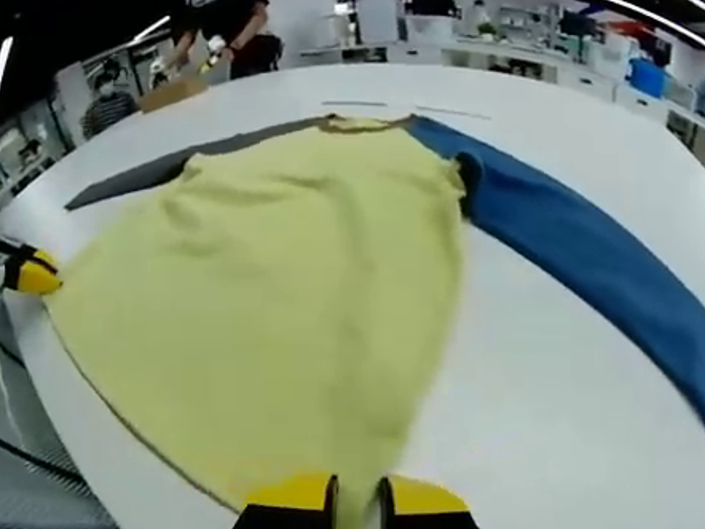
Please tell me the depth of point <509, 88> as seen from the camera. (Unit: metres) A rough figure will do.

The camera is 0.64 m from point <509, 88>.

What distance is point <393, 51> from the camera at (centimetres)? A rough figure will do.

207 cm.

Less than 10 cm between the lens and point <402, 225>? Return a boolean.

false

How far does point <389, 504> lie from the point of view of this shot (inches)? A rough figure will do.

The camera is 3 in from point <389, 504>.

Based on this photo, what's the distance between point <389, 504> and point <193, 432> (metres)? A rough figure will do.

~0.10 m

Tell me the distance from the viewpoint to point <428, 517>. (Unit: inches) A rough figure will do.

It's roughly 3 in from the lens.

